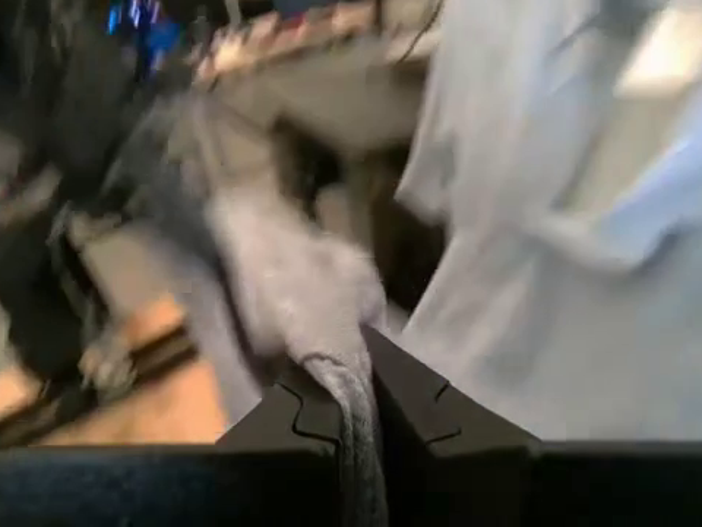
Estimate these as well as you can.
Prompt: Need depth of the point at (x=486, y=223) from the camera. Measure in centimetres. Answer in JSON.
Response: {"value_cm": 46.1}

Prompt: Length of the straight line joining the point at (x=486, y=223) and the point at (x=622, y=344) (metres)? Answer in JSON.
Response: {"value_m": 0.152}

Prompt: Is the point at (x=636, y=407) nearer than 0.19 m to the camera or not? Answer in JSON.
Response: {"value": false}

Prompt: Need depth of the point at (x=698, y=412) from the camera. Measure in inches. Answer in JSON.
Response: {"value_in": 12.7}

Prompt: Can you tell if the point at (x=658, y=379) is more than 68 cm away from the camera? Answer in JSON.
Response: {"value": false}

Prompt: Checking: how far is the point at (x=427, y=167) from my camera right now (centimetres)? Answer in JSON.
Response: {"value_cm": 60.6}

